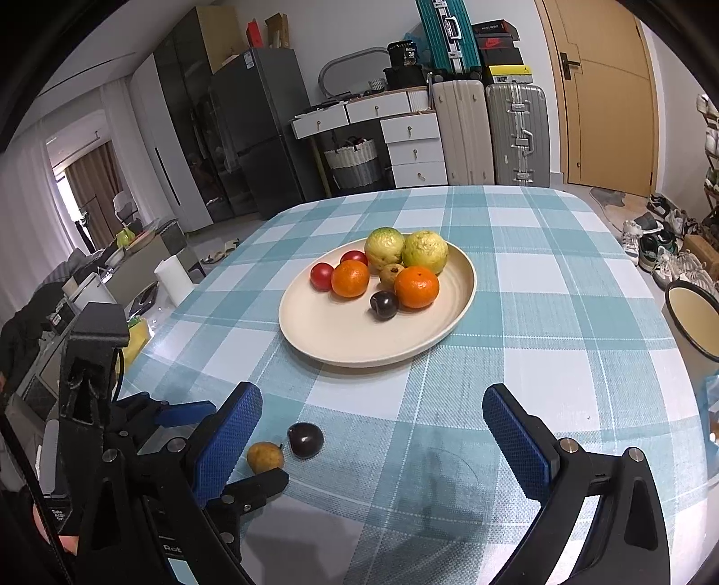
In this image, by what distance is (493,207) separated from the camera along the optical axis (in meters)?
0.402

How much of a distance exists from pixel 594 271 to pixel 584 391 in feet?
0.552

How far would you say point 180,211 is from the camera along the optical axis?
249.7 cm

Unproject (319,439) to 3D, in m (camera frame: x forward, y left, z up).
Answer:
(0.170, 0.036, -0.086)

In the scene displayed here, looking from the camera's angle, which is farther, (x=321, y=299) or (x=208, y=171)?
(x=208, y=171)

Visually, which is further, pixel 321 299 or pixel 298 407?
pixel 321 299

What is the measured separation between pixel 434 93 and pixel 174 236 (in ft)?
5.778

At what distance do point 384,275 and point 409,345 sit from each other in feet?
0.265

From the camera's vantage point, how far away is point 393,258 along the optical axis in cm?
29.0

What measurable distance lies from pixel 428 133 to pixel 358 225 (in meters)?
1.315

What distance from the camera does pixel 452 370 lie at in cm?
20.3

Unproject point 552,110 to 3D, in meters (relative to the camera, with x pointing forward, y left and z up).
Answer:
(1.232, -1.270, 1.423)

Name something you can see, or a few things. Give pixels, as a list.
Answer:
- wooden door (602, 99)
- enamel pot (694, 324)

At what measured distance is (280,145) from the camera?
1621 millimetres

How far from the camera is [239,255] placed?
493mm

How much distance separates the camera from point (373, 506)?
0.140m

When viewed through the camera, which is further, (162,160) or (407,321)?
(162,160)

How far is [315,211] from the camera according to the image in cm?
56.6
